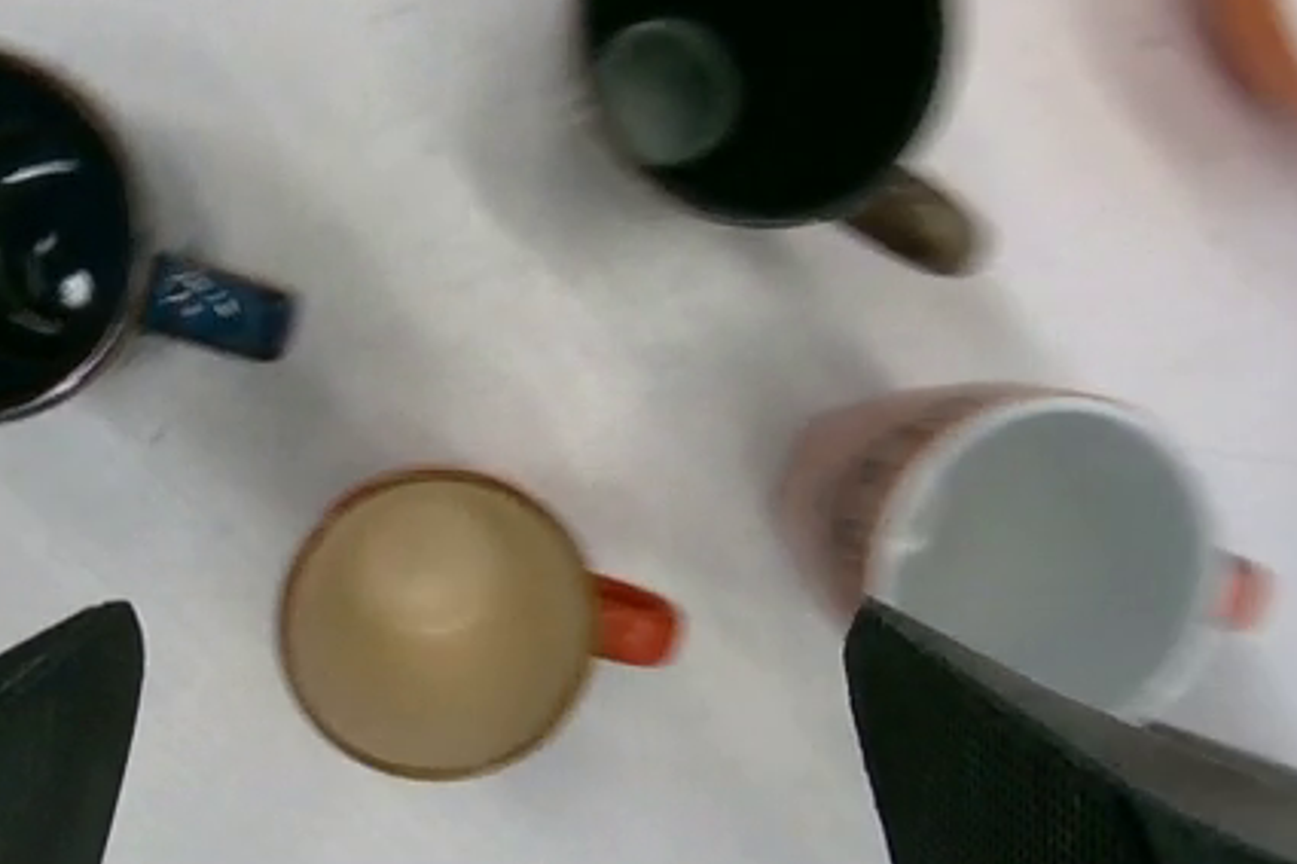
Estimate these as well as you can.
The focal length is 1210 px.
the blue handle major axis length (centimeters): 2.5
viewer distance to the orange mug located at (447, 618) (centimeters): 26.9
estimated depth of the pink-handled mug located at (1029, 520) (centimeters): 23.5
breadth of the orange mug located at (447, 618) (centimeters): 6.4
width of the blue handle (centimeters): 1.3
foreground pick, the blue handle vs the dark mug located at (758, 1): blue handle
